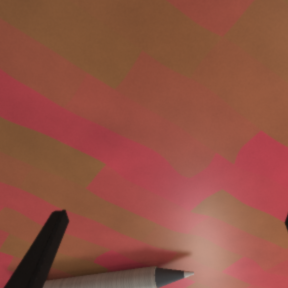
The vector from the point at [185, 226] to the marker at pixel [109, 284] has a length of eight centimetres.
The photo places the marker at pixel [109, 284] at a depth of twenty-two centimetres.
The camera is separated from the point at [243, 146] by fourteen centimetres.
